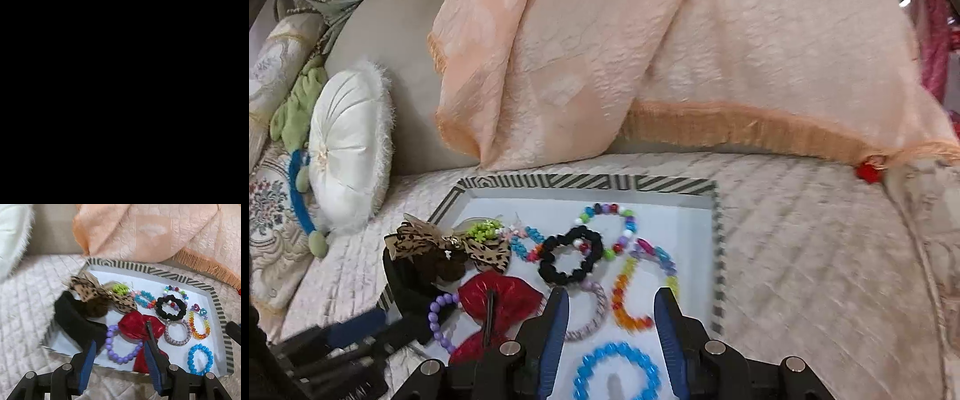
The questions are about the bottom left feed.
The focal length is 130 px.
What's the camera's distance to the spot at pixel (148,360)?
9.7 centimetres.
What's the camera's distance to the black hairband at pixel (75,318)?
16.1 centimetres.
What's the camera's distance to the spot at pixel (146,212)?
27.6 centimetres.
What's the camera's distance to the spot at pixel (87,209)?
25.6 centimetres.
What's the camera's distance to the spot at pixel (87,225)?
29.3 centimetres.
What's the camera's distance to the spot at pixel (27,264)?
34.7 centimetres.
